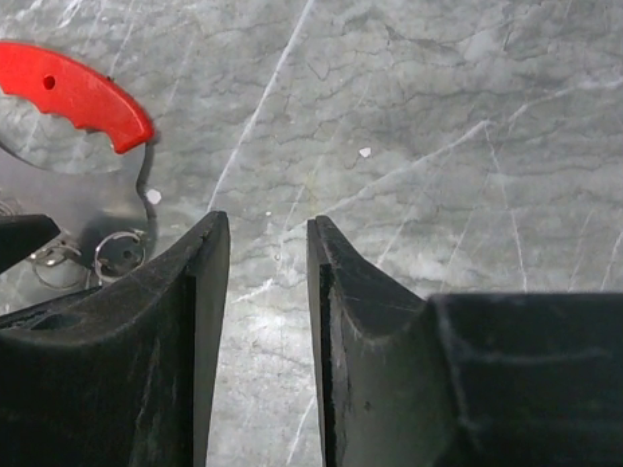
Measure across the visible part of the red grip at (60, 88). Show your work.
Physical size ~ 2.6 cm
Edges: (50, 111), (73, 61)
Size in pixels = sqrt((73 - 50)**2 + (111 - 61)**2) = 55 px
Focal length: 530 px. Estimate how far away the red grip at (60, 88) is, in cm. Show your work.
Depth = focal length * physical size / size in pixels = 530 * 2.6 / 55 = 25.1 cm
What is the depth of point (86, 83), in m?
0.244
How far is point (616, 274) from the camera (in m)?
0.181
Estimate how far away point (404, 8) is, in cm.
20.5
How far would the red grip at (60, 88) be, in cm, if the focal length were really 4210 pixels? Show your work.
Depth = focal length * physical size / size in pixels = 4210 * 2.6 / 55 = 199.0 cm
